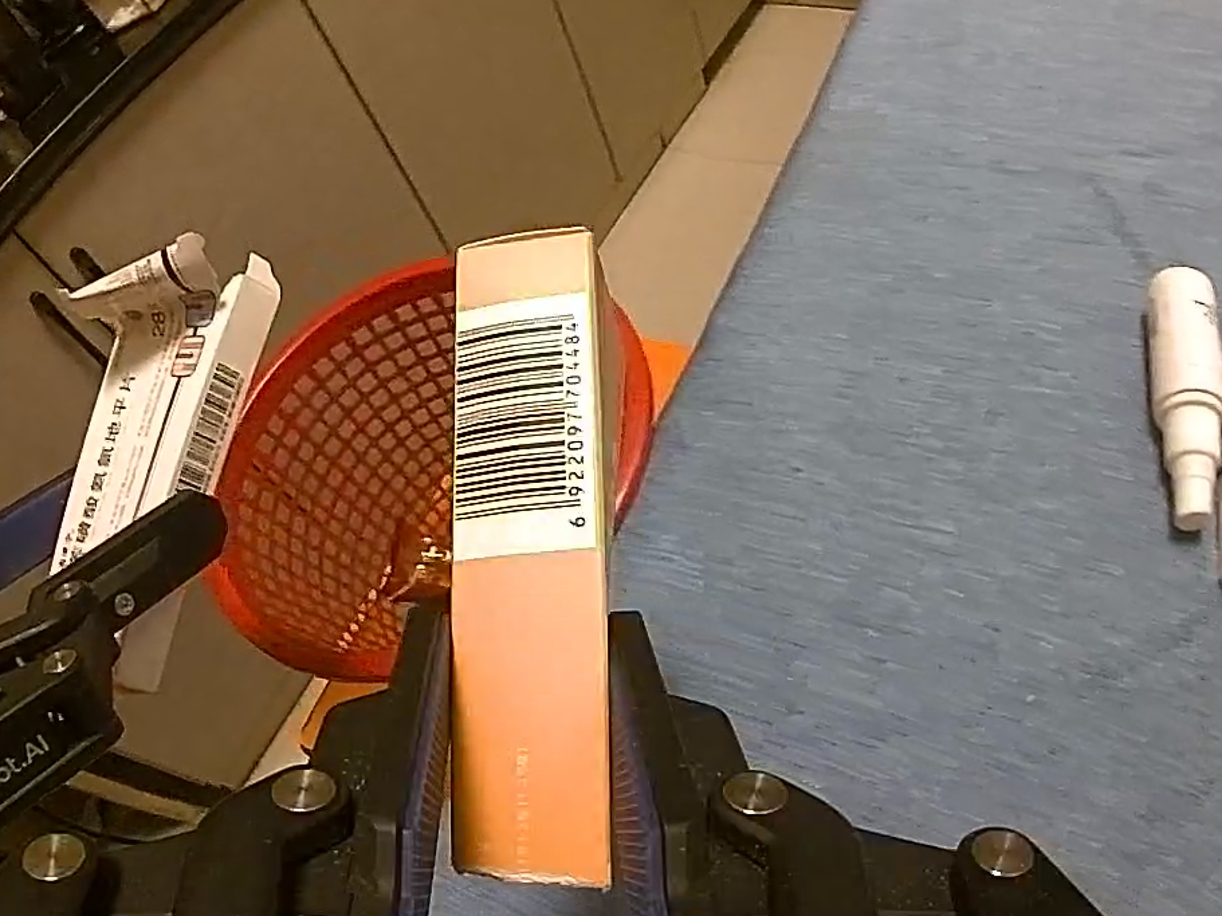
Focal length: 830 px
<question>Does hugging the right side of the frame give less or more clearance from the white spray bottle at (1186, 392) than hugging the left side?</question>
<answer>Less.</answer>
<question>Would you be wrong to say the basket at (344, 459) is in neither the centre nor the left of the picture?</question>
<answer>Yes.</answer>
<question>In a left-right mirrored copy of this photo, which side shows the basket at (344, 459), right or left?</question>
<answer>Right.</answer>
